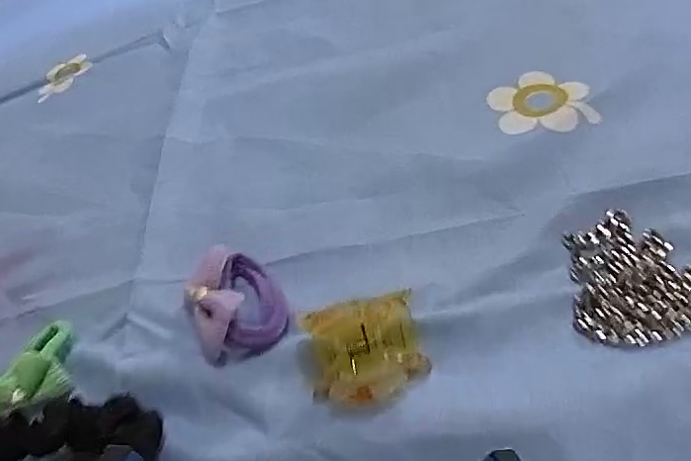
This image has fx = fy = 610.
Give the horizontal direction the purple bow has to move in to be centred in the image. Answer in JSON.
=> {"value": "right"}
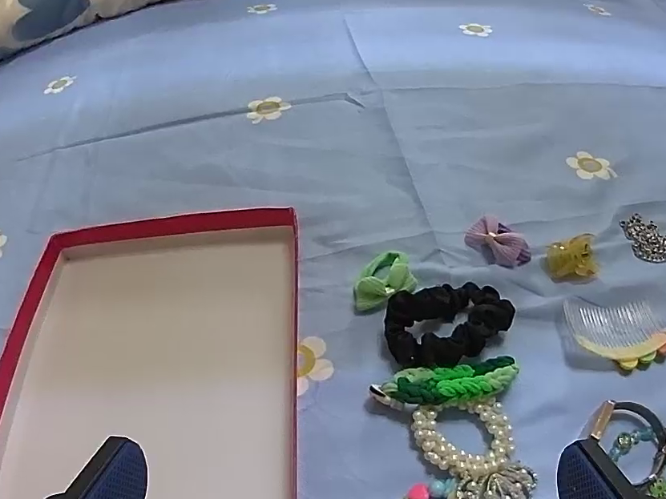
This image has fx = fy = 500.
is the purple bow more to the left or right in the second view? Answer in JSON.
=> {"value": "right"}
